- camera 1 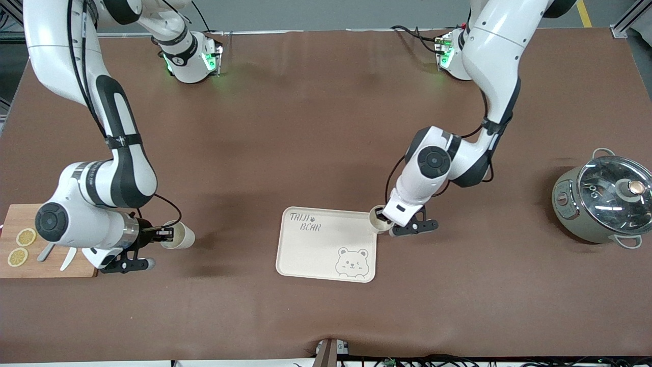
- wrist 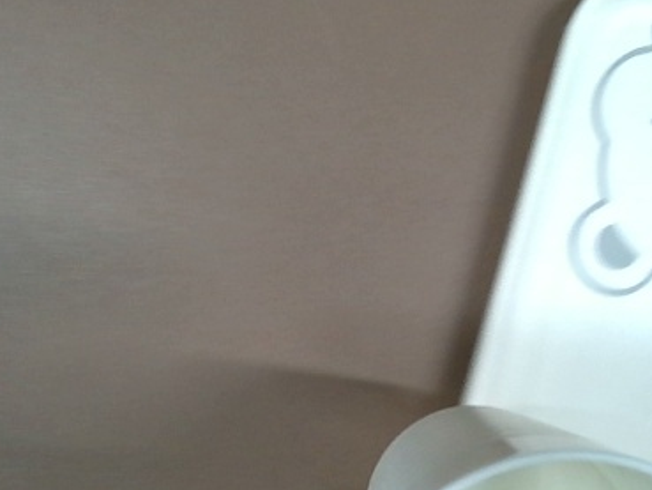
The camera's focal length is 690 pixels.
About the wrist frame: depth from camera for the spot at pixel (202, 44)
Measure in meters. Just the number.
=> 0.222
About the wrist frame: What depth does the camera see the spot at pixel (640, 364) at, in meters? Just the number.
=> 0.216
